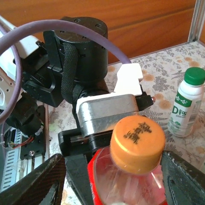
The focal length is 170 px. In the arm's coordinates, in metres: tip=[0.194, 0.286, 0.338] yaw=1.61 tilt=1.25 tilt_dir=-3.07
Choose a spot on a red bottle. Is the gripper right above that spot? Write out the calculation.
Red bottle: at (113, 182)
Going straight down, the gripper lands at: (113, 159)
Gap right in the picture ≈ -0.003 m
Gap up in the picture ≈ -0.002 m
Picture right, in the arm's axes = (cos(yaw), sin(yaw)) = (cos(1.61), sin(1.61)) = (-0.039, 0.999)
Picture up, in the arm's axes = (-sin(yaw), cos(yaw)) = (-0.999, -0.039)
Move = gap right · picture right + gap up · picture up = -0.003 · (-0.039, 0.999) + (-0.002) · (-0.999, -0.039) = (0.002, -0.003) m
New position = tip + move = (0.194, 0.286) + (0.002, -0.003) = (0.196, 0.283) m
Length of the move = √(0.002² + (-0.003)²) = 0.004 m
Lined up (within 0.02 m)? 0.004 < 0.02, so yes
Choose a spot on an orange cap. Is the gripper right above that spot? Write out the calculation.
Orange cap: at (138, 138)
Going straight down, the gripper lands at: (113, 159)
Gap right in the picture ≈ 0.015 m
Gap up in the picture ≈ 0.005 m
Picture right, in the arm's axes = (cos(yaw), sin(yaw)) = (cos(1.61), sin(1.61)) = (-0.039, 0.999)
Picture up, in the arm's axes = (-sin(yaw), cos(yaw)) = (-0.999, -0.039)
Move = gap right · picture right + gap up · picture up = 0.015 · (-0.039, 0.999) + 0.005 · (-0.999, -0.039) = (-0.006, 0.015) m
New position = tip + move = (0.194, 0.286) + (-0.006, 0.015) = (0.188, 0.301) m
Length of the move = √((-0.006)² + 0.015²) = 0.016 m
Lined up (within 0.02 m)? 0.016 < 0.02, so yes
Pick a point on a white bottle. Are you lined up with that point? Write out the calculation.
White bottle: at (185, 111)
Going straight down, the gripper lands at: (113, 159)
Gap right in the picture ≈ 0.146 m
Gap up in the picture ≈ 0.207 m
Picture right, in the arm's axes = (cos(yaw), sin(yaw)) = (cos(1.61), sin(1.61)) = (-0.039, 0.999)
Picture up, in the arm's axes = (-sin(yaw), cos(yaw)) = (-0.999, -0.039)
Move = gap right · picture right + gap up · picture up = 0.146 · (-0.039, 0.999) + 0.207 · (-0.999, -0.039) = (-0.212, 0.138) m
New position = tip + move = (0.194, 0.286) + (-0.212, 0.138) = (-0.018, 0.424) m
Length of the move = √((-0.212)² + 0.138²) = 0.253 m
Lined up (within 0.02 m)? 0.253 ≥ 0.02, so no
